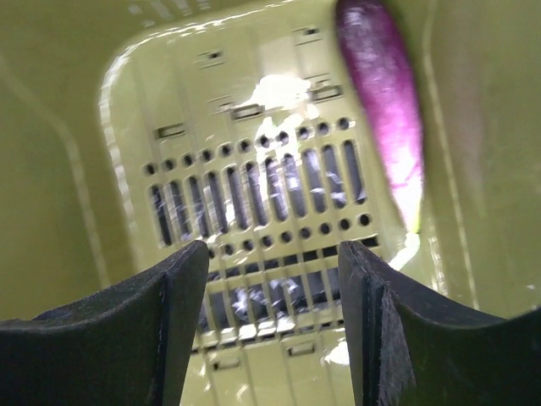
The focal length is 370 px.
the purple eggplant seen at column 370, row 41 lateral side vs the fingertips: right
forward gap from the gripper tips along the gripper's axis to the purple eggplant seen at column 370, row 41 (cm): 15.2
